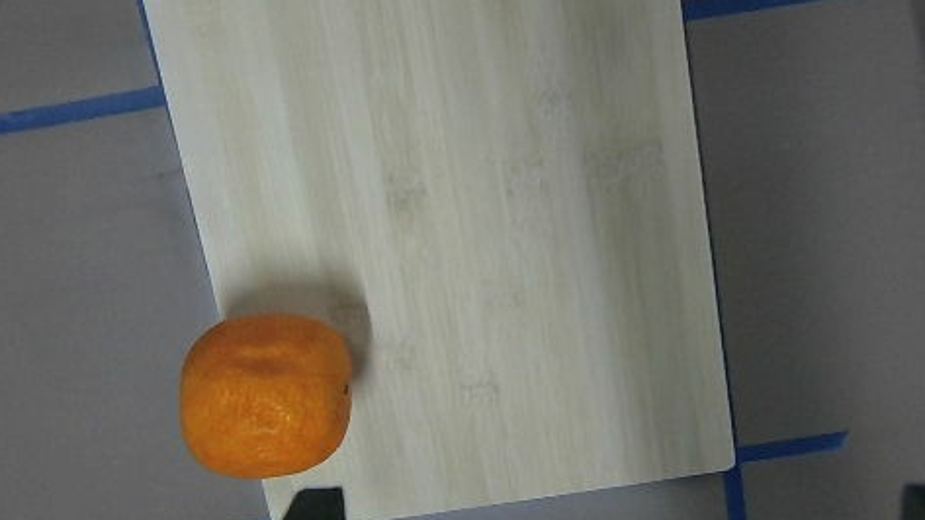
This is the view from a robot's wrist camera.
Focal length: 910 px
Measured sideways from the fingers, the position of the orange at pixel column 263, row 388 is 13 centimeters left.
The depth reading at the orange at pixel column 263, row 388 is 39 centimeters.
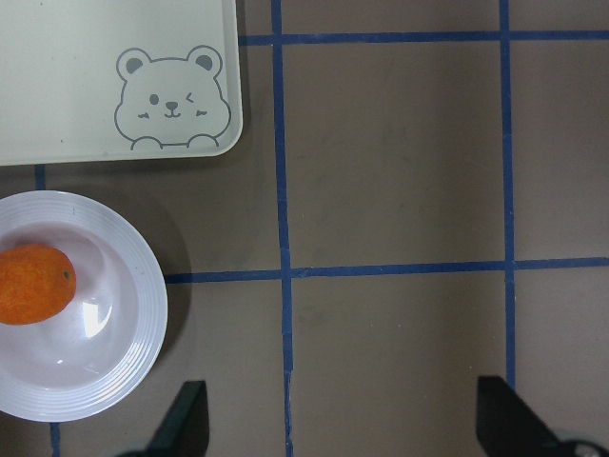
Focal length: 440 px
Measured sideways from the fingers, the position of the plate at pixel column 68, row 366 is 25 centimeters left.
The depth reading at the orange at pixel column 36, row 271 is 39 centimeters.
